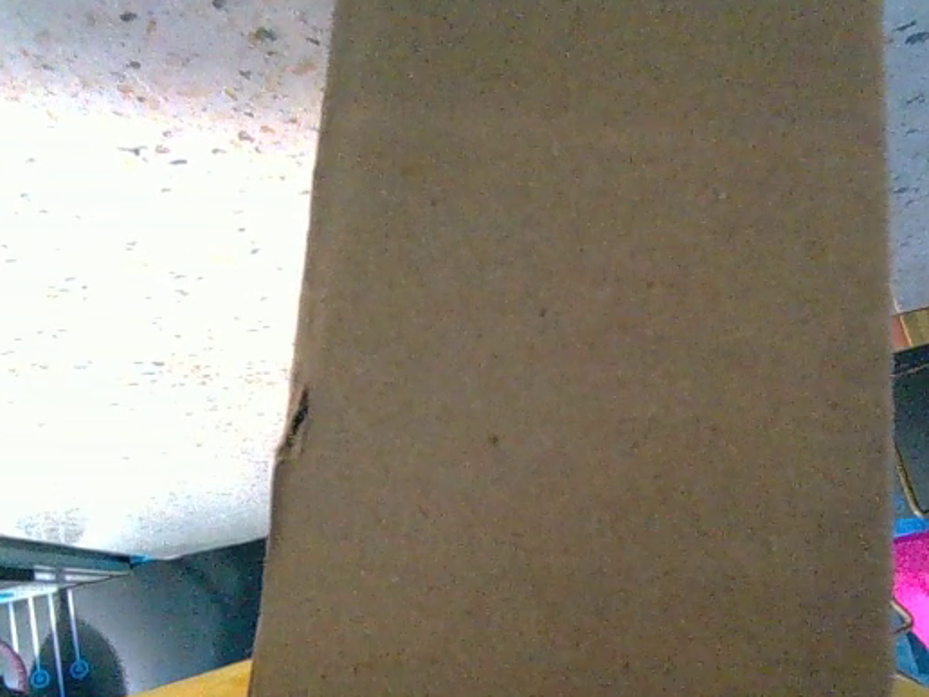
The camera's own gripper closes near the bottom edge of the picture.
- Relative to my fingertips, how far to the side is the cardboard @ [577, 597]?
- To be in line with the cardboard @ [577, 597], the fingertips should slide 3 mm to the right.
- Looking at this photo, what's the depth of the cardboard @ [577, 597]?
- Measured from the camera, the cardboard @ [577, 597] is 53 mm away.
